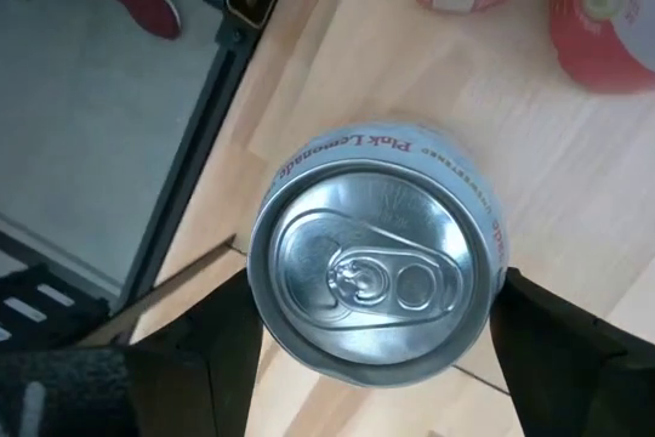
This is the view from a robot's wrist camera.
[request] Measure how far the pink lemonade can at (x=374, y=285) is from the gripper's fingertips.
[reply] 0.9 inches
